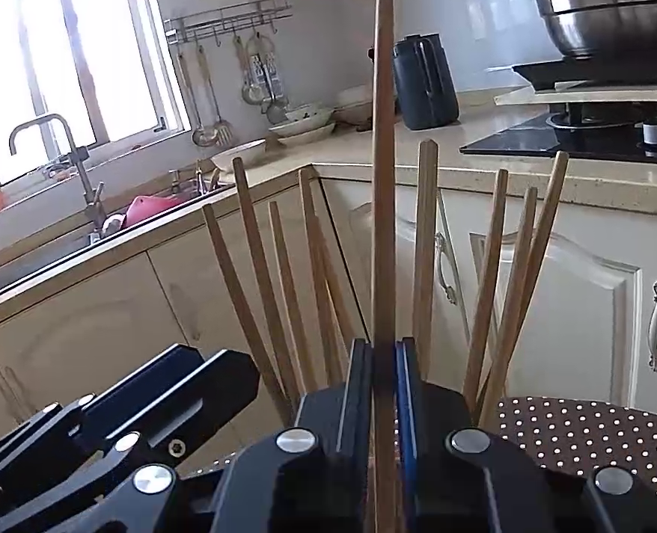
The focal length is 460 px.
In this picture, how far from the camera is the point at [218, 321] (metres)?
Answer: 1.014 m
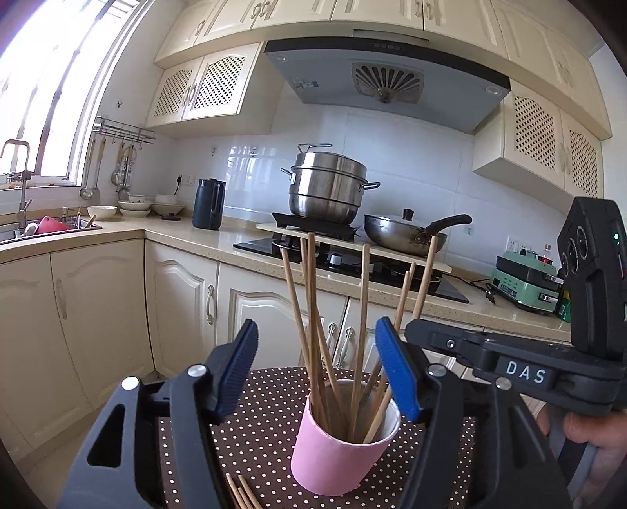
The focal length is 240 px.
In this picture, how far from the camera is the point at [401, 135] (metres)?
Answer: 1.018 m
